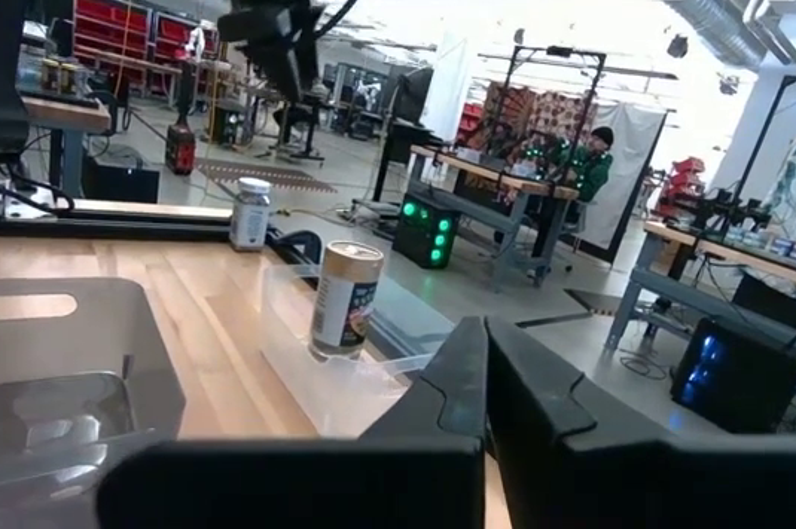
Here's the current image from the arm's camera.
How wide does the hand have to open to take the white-lidded jar seen at column 250, row 204 in centimetres?
5
The white-lidded jar seen at column 250, row 204 — how long is it in centimetres?
11
Estimate the distance from the camera to the white-lidded jar seen at column 250, row 204. (Unit: centimetres)
72
